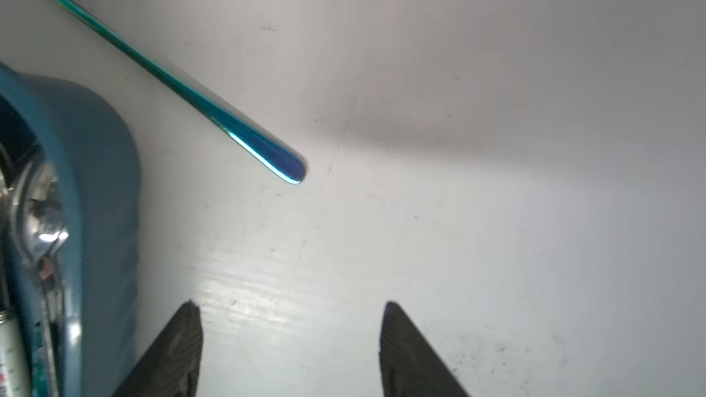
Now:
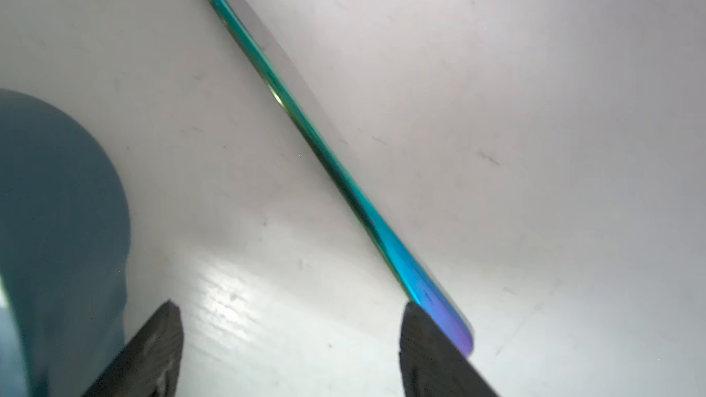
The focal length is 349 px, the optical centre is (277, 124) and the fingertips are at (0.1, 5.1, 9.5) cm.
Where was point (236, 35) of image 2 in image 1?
[70, 10]
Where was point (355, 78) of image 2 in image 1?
[156, 7]
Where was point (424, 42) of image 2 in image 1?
out of view
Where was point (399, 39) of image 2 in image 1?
out of view
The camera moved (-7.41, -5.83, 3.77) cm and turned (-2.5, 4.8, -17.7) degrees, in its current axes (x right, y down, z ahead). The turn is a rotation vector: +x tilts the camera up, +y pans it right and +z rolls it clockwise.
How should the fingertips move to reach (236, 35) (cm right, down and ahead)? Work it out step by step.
In image 1: (70, 10)
Lens distortion: small
With the camera's turn undone = (70, 10) rotated by (2.5, -4.8, 17.7) degrees = (75, -80)
Disparity in x = 75 - 236 = -161 px
Pixels from centre = 75 - 277 = -202 px
Depth = (focal length * move right - pixels from centre * move ahead) / disparity = (349 * (-7.41) - (-202) * 3.77) / (-161) = (-2586.09 - (-761.54)) / (-161) = -1824.55 / (-161) = 11.3 cm
Right of the camera ~ -1.4 cm
Down from the camera ~ -2.7 cm
From the fingertips = (right, down, depth) - fingertips = (-1.4, -2.7, 11.3) - (0.1, 5.1, 9.5) = (-1.5, -7.8, 1.8) cm
Between the fingers? no
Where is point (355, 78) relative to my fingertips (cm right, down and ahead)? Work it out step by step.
In image 1: (156, 7)
Lens distortion: small
With the camera's turn undone = (156, 7) rotated by (2.5, -4.8, 17.7) degrees = (166, -51)
Disparity in x = 166 - 355 = -189 px
Pixels from centre = 166 - 277 = -111 px
Depth = (focal length * move right - pixels from centre * move ahead) / disparity = (349 * (-7.41) - (-111) * 3.77) / (-189) = (-2586.09 - (-418.47)) / (-189) = -2167.62 / (-189) = 11.5 cm
Right of the camera = (x - centre x) * depth / focal length = (355 - 277) * 11.5 / 349 = 2.6 cm
Down from the camera = (y - centre y) * depth / focal length = (78 - 124) * 11.5 / 349 = -1.5 cm
From the fingertips = (right, down, depth) - fingertips = (2.6, -1.5, 11.5) - (0.1, 5.1, 9.5) = (2.5, -6.6, 2.0) cm
Between the fingers? no
